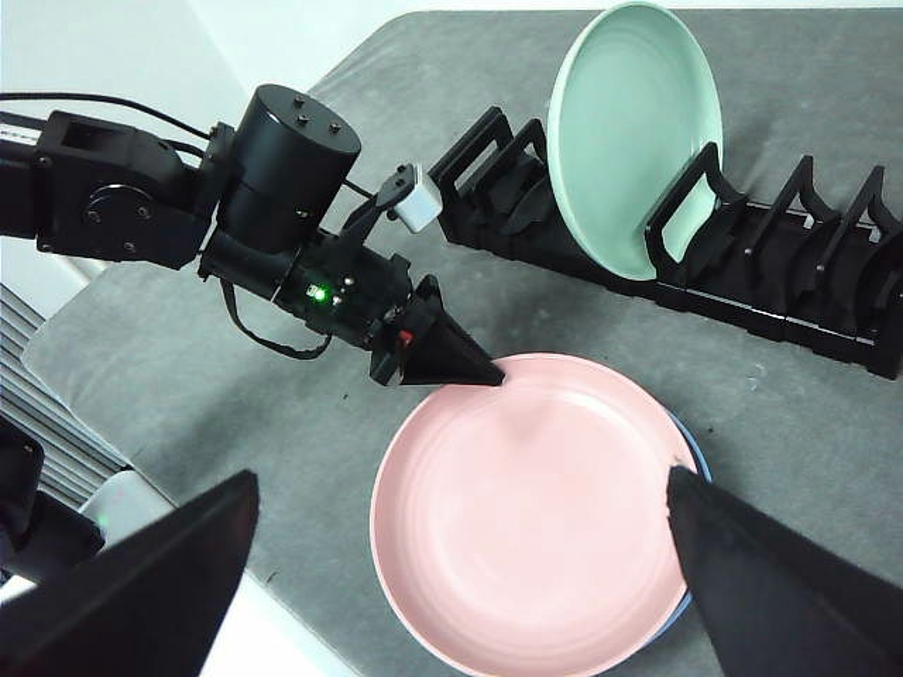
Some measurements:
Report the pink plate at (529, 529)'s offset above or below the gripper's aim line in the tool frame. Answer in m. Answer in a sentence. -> In the gripper's own frame, the vertical correction needed to align with the pink plate at (529, 529) is 0.199 m down.
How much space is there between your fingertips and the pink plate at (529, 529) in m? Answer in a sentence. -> Measured at the fingertips, my distance to the pink plate at (529, 529) is 0.316 m.
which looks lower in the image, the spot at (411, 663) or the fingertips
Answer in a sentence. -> The spot at (411, 663) is lower in the image.
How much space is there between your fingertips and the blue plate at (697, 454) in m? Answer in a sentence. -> Measured at the fingertips, my distance to the blue plate at (697, 454) is 0.317 m.
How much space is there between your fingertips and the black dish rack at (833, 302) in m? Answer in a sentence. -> Measured at the fingertips, my distance to the black dish rack at (833, 302) is 0.409 m.
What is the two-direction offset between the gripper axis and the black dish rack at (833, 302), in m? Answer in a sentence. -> The in-plane displacement from the gripper axis to the black dish rack at (833, 302) amounts to 0.254 m to the right and 0.065 m down.
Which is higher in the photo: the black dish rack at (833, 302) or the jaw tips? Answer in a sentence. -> In the photo, the black dish rack at (833, 302) appears higher than the jaw tips.
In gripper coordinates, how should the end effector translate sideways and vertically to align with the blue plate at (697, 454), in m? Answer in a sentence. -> The sideways and vertical offset from the gripper's axis to the blue plate at (697, 454) is 0.147 m to the right and 0.142 m down.
